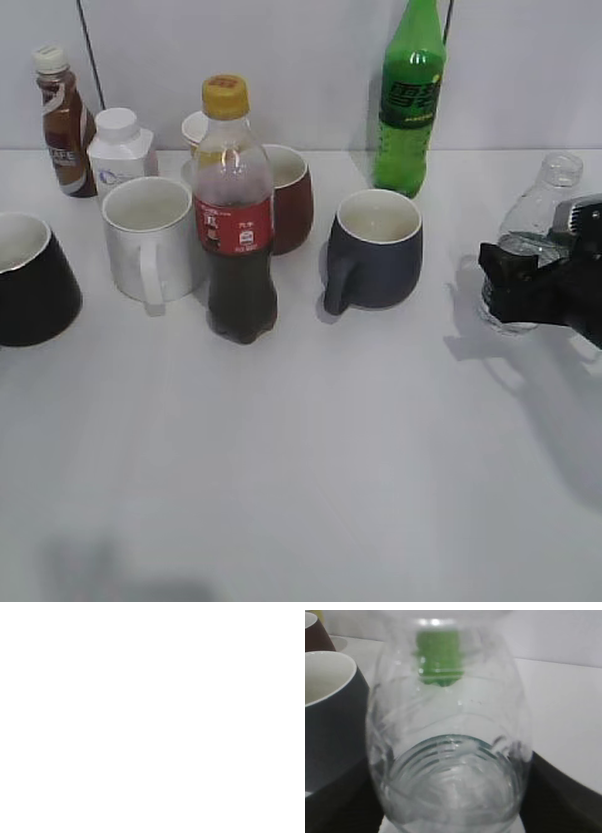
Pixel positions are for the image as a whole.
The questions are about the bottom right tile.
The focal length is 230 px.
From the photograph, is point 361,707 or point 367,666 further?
point 367,666

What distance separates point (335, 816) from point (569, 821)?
0.07 m

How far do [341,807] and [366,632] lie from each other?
39.9 centimetres

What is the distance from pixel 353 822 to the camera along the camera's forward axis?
0.08 metres

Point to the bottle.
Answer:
(449,726)

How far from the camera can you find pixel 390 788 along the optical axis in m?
0.11

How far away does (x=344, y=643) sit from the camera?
15.59 inches

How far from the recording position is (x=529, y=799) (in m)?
0.10

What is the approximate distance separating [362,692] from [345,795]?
9.4 cm

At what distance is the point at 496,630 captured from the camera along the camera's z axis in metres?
0.33

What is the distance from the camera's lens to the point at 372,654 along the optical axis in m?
0.36

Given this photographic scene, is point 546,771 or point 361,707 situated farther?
point 361,707

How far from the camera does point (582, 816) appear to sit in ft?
0.20

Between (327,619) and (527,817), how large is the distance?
463 mm

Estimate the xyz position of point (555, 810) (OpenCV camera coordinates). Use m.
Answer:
(0.032, 0.031, 0.073)

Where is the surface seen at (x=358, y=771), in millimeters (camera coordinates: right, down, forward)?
(-37, 23, 89)

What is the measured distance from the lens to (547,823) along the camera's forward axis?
80 mm

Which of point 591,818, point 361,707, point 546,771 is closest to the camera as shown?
point 591,818
